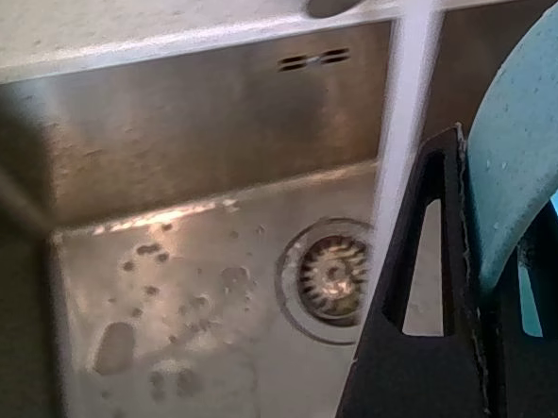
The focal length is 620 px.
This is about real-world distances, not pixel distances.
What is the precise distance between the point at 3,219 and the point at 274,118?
0.208m

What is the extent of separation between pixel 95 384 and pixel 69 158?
19.5 centimetres

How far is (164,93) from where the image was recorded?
0.452m

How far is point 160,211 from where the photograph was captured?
23.47 inches

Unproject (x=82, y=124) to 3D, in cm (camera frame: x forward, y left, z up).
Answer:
(45.9, 13.1, 5.9)

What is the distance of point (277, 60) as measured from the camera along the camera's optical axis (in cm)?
45.0

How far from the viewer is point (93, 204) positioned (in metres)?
0.557

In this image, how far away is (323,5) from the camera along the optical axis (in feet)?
1.220

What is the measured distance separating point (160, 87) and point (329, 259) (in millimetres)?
241

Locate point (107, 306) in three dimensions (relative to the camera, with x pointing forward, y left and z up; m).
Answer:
(0.581, 0.144, -0.083)

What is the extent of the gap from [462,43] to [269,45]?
160 mm

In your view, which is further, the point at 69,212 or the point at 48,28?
the point at 69,212

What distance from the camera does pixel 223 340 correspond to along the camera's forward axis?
0.574m

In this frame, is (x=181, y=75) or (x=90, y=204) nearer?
(x=181, y=75)

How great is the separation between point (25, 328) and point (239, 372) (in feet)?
0.560

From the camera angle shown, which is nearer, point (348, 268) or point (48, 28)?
point (48, 28)

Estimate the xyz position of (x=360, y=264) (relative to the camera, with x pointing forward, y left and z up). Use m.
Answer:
(0.601, -0.081, -0.054)

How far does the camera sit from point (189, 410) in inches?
21.72

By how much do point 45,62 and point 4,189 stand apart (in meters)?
0.116

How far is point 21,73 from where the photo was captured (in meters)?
0.416

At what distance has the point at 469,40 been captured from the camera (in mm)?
478
